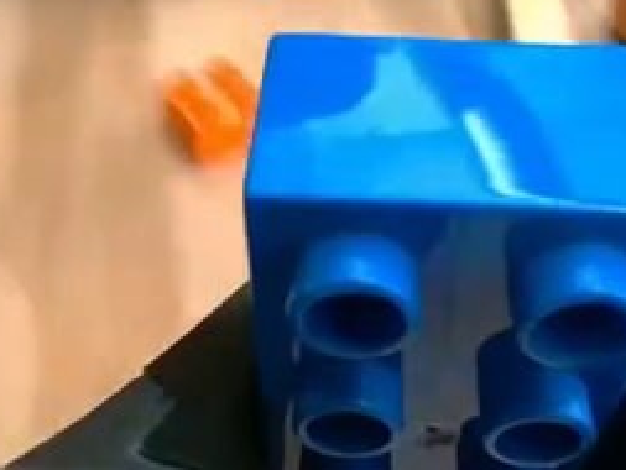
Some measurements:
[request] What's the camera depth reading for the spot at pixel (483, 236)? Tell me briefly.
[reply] The depth is 0.06 m.
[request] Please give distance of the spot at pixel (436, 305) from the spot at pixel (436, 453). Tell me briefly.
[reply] It's about 0.02 m.
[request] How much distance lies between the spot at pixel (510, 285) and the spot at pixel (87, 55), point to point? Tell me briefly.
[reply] 0.32 m or so.
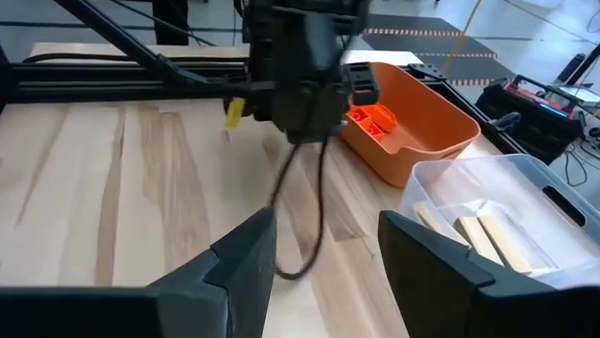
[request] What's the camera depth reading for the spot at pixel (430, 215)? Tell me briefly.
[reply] The depth is 0.33 m.
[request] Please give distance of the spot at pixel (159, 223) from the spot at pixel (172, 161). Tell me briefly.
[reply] It's about 0.09 m.
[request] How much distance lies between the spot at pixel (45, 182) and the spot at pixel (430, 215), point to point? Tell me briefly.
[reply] 0.41 m or so.
